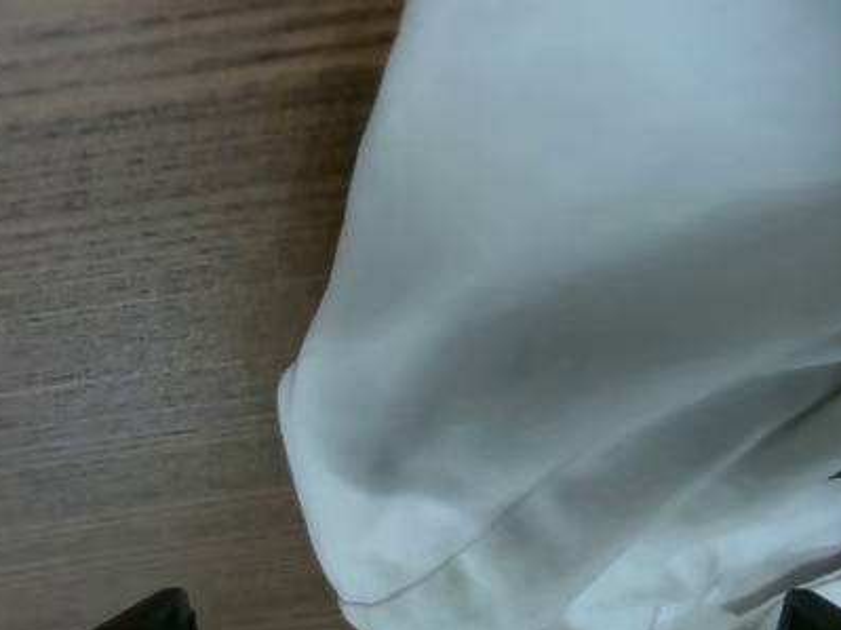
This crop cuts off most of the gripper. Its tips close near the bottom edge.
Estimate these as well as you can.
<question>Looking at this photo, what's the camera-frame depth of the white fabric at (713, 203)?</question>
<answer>around 113 mm</answer>
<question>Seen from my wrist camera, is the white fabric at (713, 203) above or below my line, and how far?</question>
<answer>49 mm up</answer>
